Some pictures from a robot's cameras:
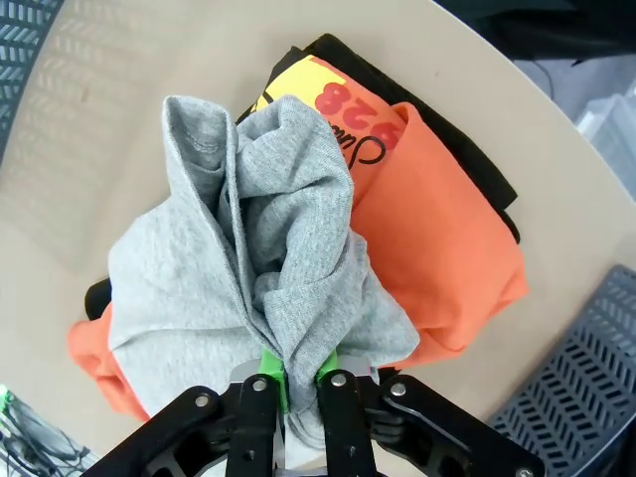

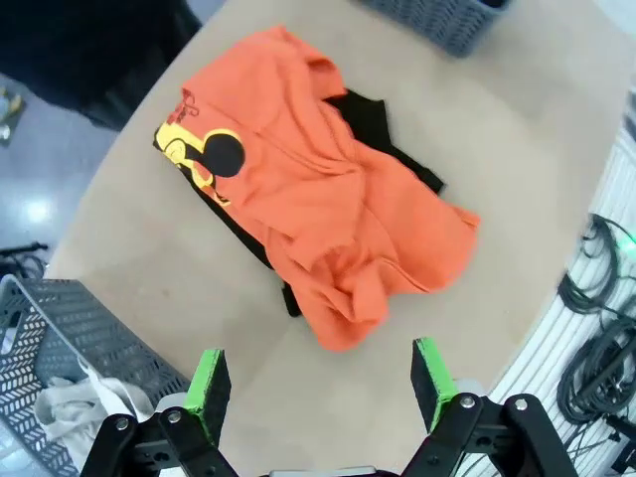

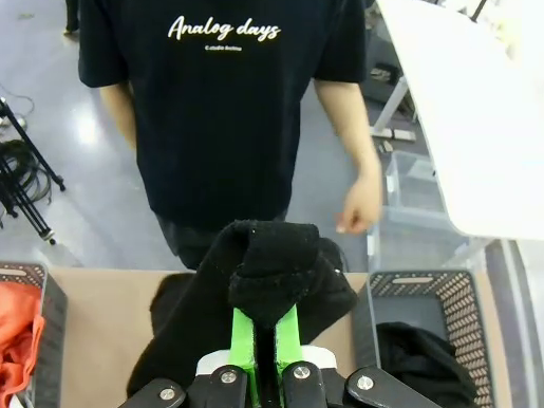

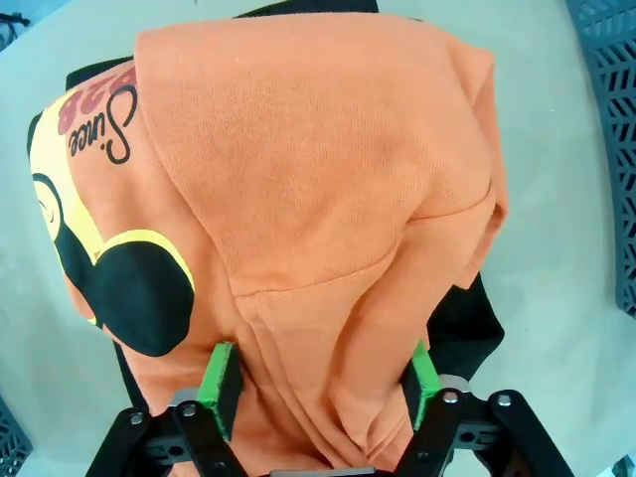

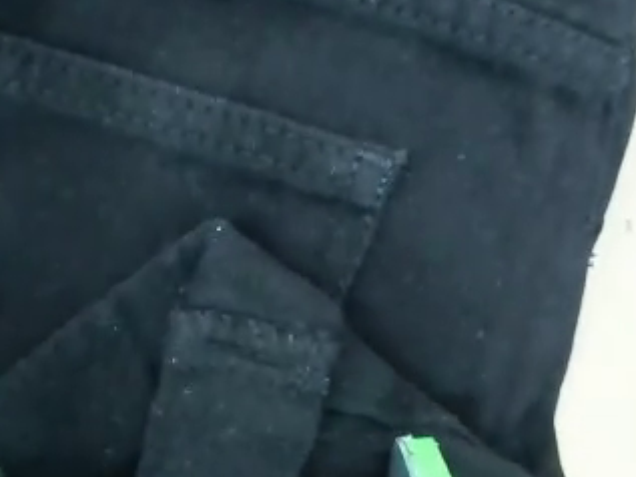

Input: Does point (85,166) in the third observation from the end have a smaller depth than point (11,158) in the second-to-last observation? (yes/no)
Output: no
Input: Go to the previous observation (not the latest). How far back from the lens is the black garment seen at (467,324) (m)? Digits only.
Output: 0.186
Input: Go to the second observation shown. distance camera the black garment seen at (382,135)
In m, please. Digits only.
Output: 0.383
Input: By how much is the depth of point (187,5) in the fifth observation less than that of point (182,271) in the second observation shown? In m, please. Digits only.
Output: 0.281
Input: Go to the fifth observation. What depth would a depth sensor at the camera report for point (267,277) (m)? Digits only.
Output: 0.143
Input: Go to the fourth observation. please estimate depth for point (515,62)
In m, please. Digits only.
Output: 0.178
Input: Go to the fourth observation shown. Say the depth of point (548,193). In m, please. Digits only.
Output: 0.196
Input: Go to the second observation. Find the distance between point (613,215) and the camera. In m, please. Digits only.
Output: 0.531
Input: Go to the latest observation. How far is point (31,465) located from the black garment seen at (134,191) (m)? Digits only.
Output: 0.057
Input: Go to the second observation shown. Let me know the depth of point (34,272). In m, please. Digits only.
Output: 1.352
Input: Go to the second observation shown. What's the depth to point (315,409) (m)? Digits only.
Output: 0.408
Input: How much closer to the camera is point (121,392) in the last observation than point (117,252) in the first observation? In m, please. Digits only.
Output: 0.047
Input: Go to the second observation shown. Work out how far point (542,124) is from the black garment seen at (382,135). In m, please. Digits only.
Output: 0.240
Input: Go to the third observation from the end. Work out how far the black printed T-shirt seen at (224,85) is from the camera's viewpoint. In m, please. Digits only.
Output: 0.542
